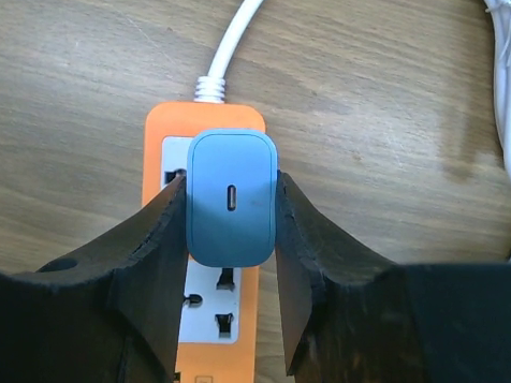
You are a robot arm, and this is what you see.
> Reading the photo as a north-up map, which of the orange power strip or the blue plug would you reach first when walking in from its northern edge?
The blue plug
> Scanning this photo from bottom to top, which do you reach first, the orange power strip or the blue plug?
The orange power strip
